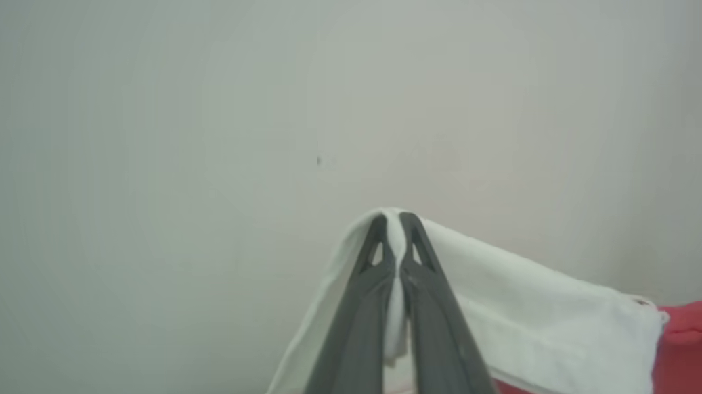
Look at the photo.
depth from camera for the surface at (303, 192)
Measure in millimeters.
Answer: around 392 mm
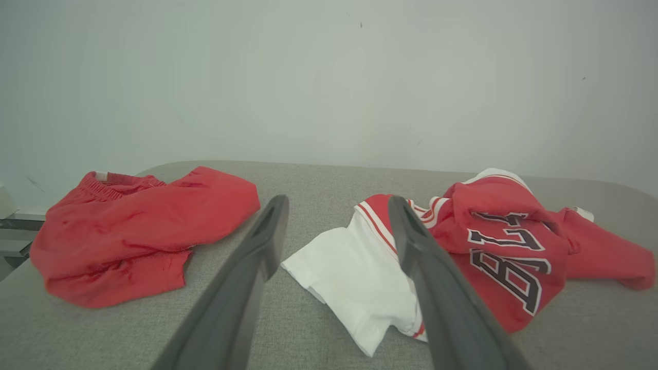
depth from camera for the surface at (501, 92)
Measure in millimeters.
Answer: around 594 mm
